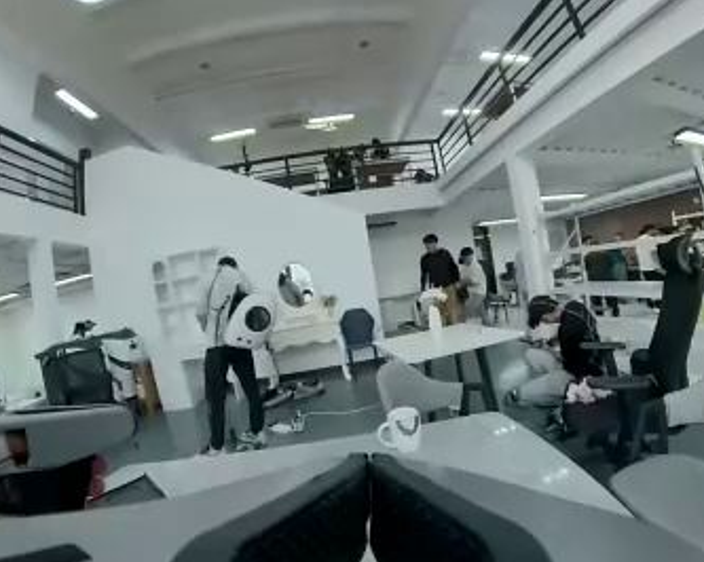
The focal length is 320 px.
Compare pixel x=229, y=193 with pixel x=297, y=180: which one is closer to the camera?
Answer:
Pixel x=229, y=193.
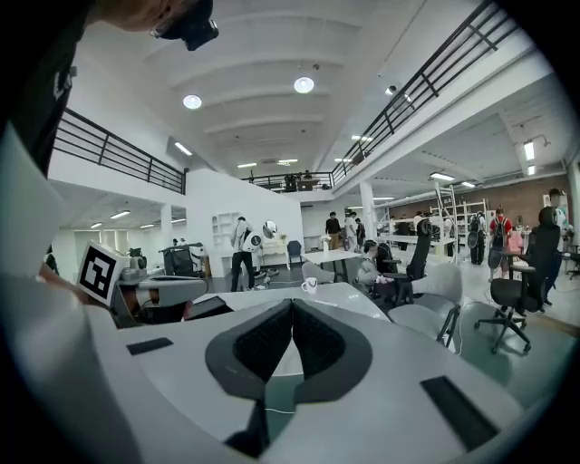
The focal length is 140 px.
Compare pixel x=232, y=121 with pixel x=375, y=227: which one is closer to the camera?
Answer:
Pixel x=375, y=227.
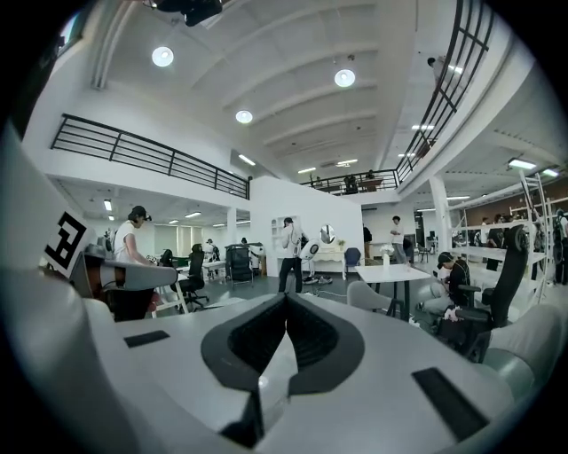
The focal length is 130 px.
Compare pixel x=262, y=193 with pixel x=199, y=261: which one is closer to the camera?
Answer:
Pixel x=199, y=261.
